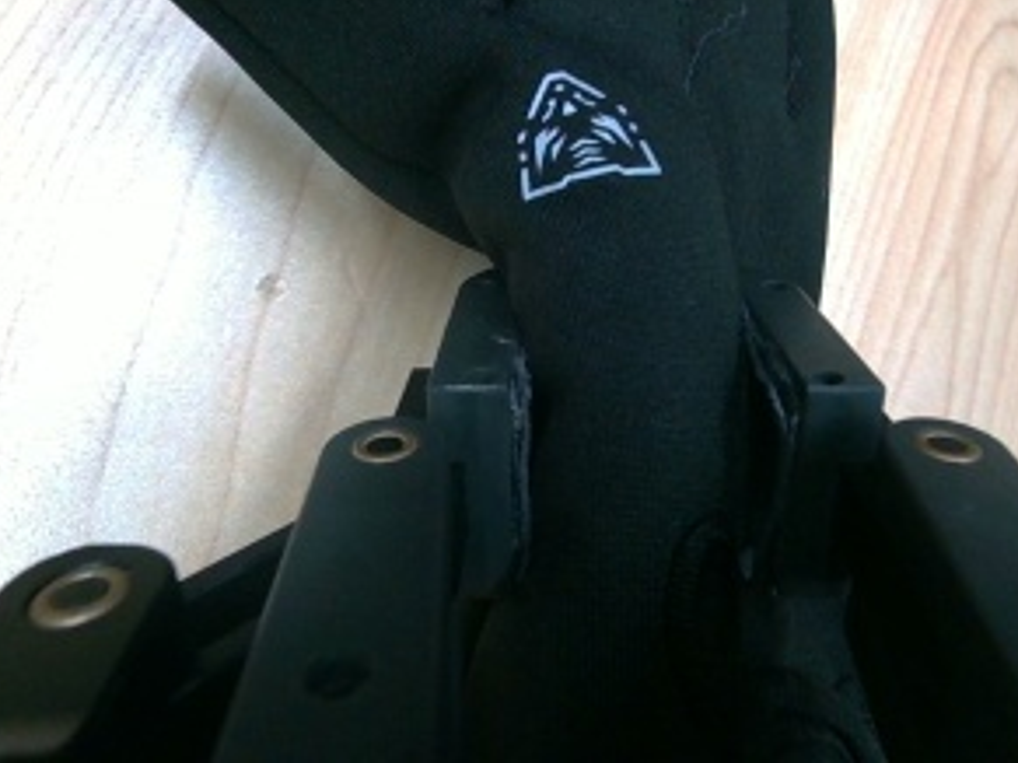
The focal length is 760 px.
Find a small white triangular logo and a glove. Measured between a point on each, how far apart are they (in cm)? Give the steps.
Small white triangular logo: at (582, 141), depth: about 9.2 cm
Glove: at (561, 78), depth: about 9.4 cm
Gap in the image plane: about 0.9 cm
Depth gap = 9.4 - 9.2 = 0.2 cm
Distance = sqrt(gap in the image plane^2 + depth gap^2) = sqrt(0.9^2 + 0.2^2) = 0.9 cm
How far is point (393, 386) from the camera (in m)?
0.12
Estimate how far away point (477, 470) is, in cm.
8.0
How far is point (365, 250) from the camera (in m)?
0.12
